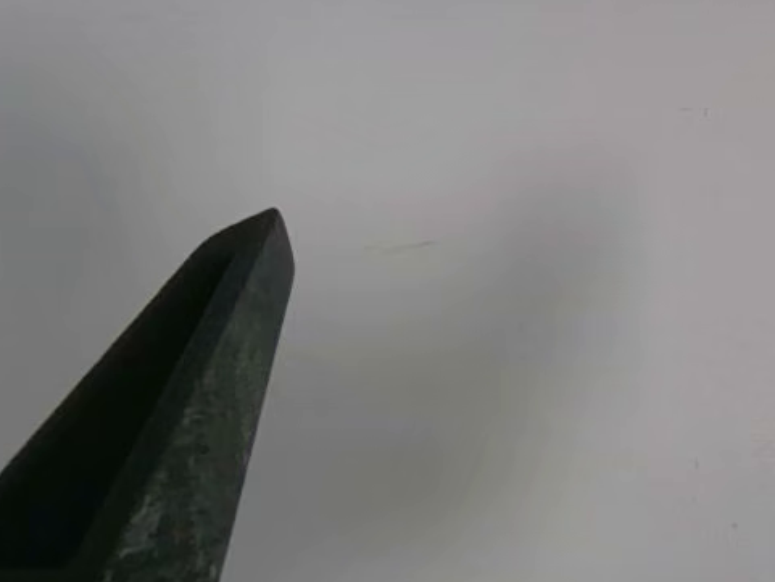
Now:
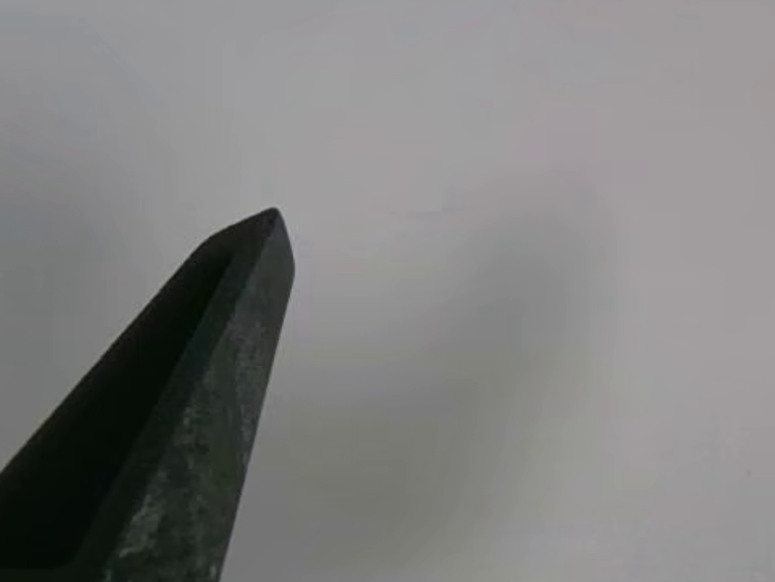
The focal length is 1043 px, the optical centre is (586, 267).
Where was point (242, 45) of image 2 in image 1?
[218, 62]
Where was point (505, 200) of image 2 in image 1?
[487, 228]
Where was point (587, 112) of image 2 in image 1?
[574, 134]
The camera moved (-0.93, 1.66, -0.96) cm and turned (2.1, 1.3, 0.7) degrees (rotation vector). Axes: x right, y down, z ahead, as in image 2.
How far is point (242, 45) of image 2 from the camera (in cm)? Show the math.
In image 1: (218, 62)
Lens distortion: small
Corrected for the turn = (218, 62) rotated by (-2.1, -1.3, -0.7) degrees = (191, 105)
Shift in y = 105 - 45 = 60 px
Pixels from centre = 105 - 267 = -162 px
Depth = (focal length * move down - pixels from centre * move ahead) / shift = (1043 * 1.66 - (-162) * (-0.96)) / 60 = (1731.38 - 155.52) / 60 = 1575.86 / 60 = 26.3 cm
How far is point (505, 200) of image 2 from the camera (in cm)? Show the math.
In image 1: (487, 228)
Lens distortion: small
Corrected for the turn = (487, 228) rotated by (-2.1, -1.3, -0.7) degrees = (463, 268)
Shift in y = 268 - 200 = 68 px
Pixels from centre = 268 - 267 = 1 px
Depth = (focal length * move down - pixels from centre * move ahead) / shift = (1043 * 1.66 - 1 * (-0.96)) / 68 = (1731.38 - (-0.96)) / 68 = 1732.34 / 68 = 25.5 cm
